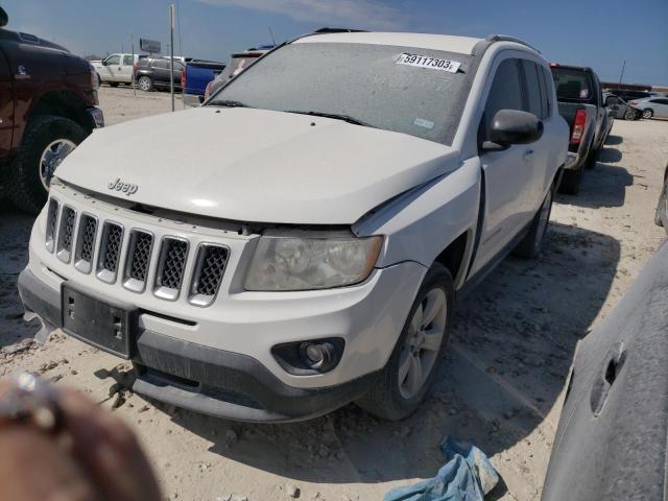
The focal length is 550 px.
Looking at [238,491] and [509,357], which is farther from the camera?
[509,357]

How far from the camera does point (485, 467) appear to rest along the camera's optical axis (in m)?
2.35

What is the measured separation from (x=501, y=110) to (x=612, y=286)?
2.60m

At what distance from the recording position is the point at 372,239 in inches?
81.5

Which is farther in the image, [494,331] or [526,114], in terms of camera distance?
[494,331]

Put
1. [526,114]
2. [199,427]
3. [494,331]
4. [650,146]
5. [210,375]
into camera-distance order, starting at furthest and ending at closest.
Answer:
[650,146] → [494,331] → [526,114] → [199,427] → [210,375]

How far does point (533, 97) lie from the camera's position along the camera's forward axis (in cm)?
434

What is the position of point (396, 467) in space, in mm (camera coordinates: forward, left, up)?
(2445, -278, -970)

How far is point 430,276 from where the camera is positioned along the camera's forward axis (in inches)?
97.5

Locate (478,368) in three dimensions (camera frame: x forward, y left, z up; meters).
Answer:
(3.29, -0.87, -0.71)

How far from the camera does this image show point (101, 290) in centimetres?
220

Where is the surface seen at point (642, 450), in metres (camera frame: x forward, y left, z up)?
(1.13, -0.64, -0.41)

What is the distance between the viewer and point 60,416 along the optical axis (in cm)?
52

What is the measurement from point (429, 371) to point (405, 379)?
0.70ft

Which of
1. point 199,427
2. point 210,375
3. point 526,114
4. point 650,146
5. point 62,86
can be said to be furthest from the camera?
point 650,146

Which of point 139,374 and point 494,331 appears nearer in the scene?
point 139,374

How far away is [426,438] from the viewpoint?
8.64 feet

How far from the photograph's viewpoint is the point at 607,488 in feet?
3.71

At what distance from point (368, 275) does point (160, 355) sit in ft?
2.77

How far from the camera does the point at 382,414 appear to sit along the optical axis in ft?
8.29

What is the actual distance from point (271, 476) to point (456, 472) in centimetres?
79

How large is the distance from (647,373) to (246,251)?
1301 millimetres

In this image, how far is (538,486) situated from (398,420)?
67cm
